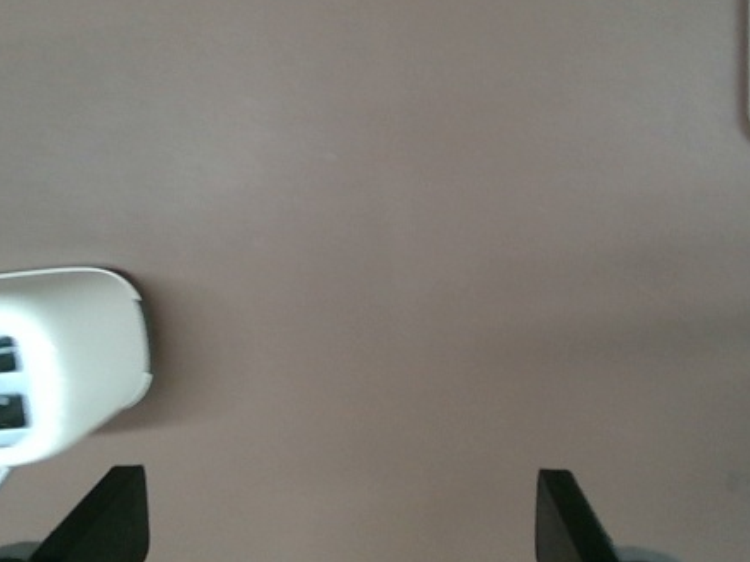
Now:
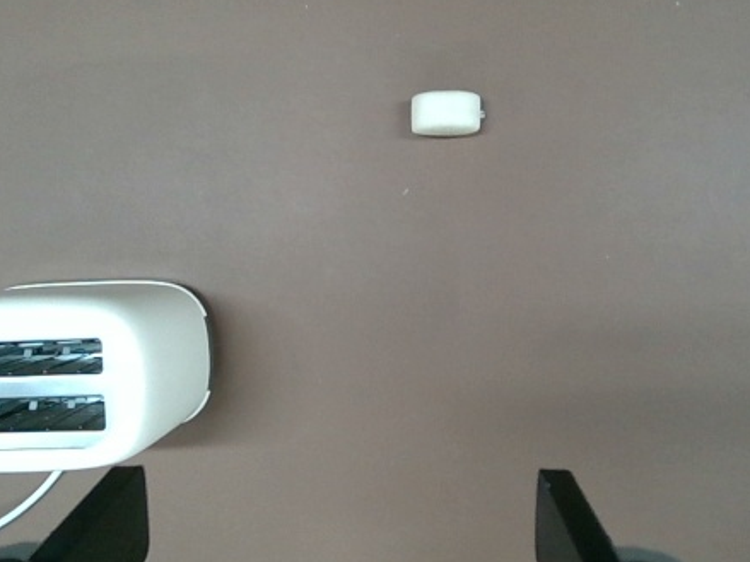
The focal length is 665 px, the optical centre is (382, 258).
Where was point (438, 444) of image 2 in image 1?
[383, 410]
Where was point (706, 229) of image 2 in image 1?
[641, 173]
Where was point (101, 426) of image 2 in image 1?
[23, 422]
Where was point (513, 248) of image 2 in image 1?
[445, 207]
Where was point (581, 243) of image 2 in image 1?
[515, 197]
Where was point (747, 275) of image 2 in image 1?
[685, 218]
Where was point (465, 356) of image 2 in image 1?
[404, 319]
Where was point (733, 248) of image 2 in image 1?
[670, 191]
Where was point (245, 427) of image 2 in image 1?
[189, 407]
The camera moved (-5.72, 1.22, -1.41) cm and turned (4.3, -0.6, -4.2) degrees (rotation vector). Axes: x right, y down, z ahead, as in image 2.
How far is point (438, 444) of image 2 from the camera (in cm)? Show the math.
In image 1: (383, 410)
Lens distortion: small
Without the rotation = (383, 410) rotated by (-4.3, 0.6, 4.2) degrees = (377, 463)
Parallax in x = 377 - 438 = -61 px
Pixels from centre = 377 - 382 = -5 px
Depth = (focal length * move right - pixels from centre * move ahead) / parallax = (665 * (-5.72) - (-5) * (-1.41)) / (-61) = (-3803.8 - 7.05) / (-61) = -3810.85 / (-61) = 62.5 cm
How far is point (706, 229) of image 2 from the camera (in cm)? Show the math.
In image 1: (641, 173)
Lens distortion: small
Without the rotation = (641, 173) rotated by (-4.3, 0.6, 4.2) degrees = (651, 242)
Parallax in x = 651 - 706 = -55 px
Pixels from centre = 651 - 382 = 269 px
Depth = (focal length * move right - pixels from centre * move ahead) / parallax = (665 * (-5.72) - 269 * (-1.41)) / (-55) = (-3803.8 - (-379.29)) / (-55) = -3424.51 / (-55) = 62.3 cm
